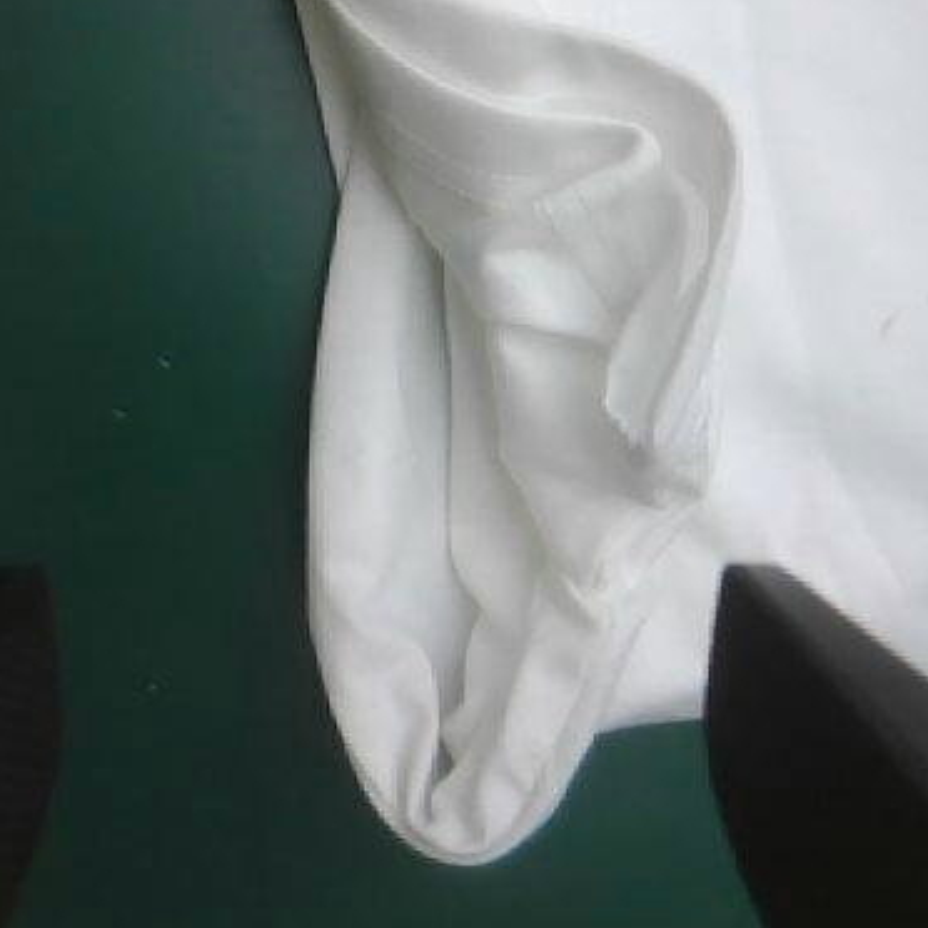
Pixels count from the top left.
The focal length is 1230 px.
Check the distance from my fingertips to the shirt seen at (520, 537). Roughly is fine. Write numbers in words.
Answer:
Twelve centimetres.
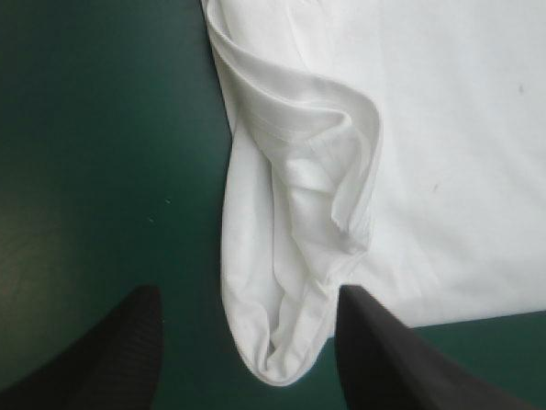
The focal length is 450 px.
Check the distance from my fingertips to the teal-green cover seen at (51, 138). Roughly is fine. Write numbers in words.
Answer:
Seventeen centimetres.
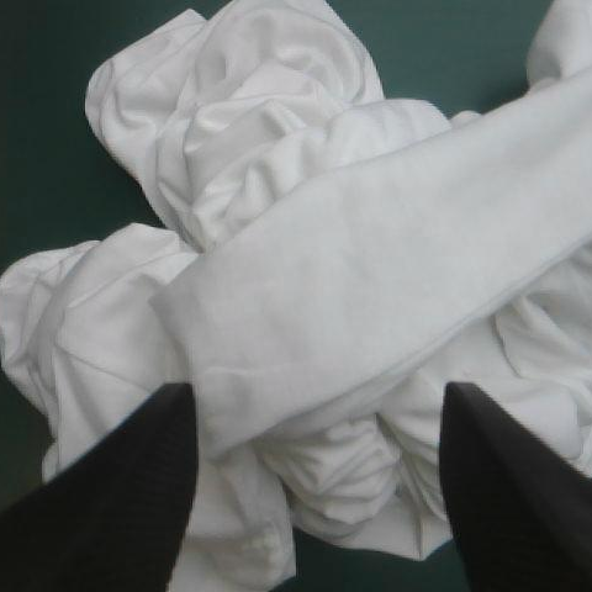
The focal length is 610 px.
Check the distance from my fingertips to the T-shirt seen at (361, 271). Roughly is fine. Write numbers in words.
Answer:
Seven centimetres.
